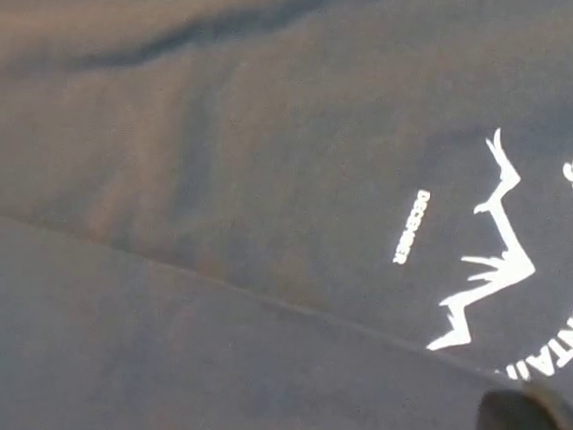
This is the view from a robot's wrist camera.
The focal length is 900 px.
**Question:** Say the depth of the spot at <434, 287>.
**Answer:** 335 millimeters.

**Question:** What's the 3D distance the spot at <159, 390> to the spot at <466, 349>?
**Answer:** 112 millimeters.

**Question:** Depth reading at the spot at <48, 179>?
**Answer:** 347 millimeters.

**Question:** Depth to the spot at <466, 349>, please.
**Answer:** 330 millimeters.

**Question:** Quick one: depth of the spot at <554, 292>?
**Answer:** 333 millimeters.

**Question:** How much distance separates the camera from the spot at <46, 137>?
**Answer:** 350 millimeters.

